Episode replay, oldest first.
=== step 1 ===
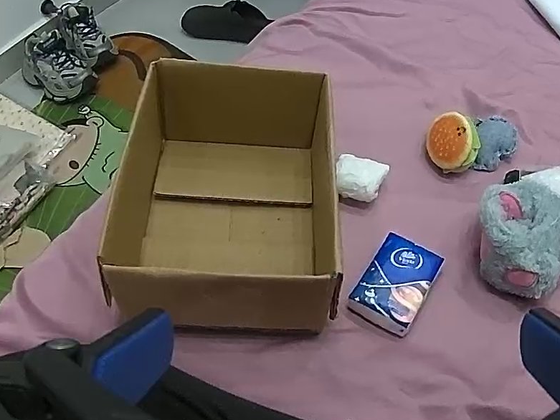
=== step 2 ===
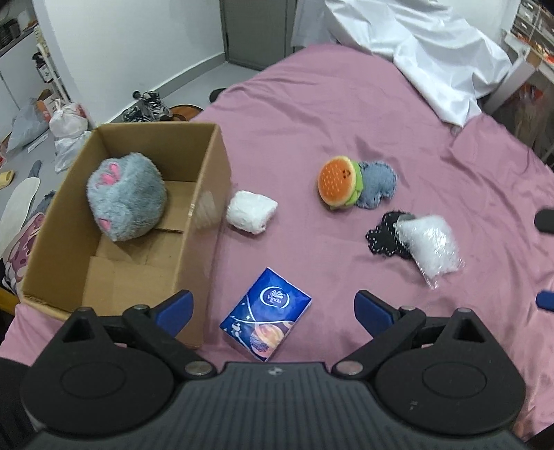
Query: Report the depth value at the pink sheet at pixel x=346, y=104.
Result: 368 millimeters
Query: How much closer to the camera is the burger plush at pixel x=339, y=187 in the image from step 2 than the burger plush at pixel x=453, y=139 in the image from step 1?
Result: 228 millimeters
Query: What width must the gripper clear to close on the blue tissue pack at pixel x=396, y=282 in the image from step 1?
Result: 51 millimeters
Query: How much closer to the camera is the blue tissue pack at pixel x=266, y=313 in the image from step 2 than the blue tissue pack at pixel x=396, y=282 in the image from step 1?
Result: 188 millimeters
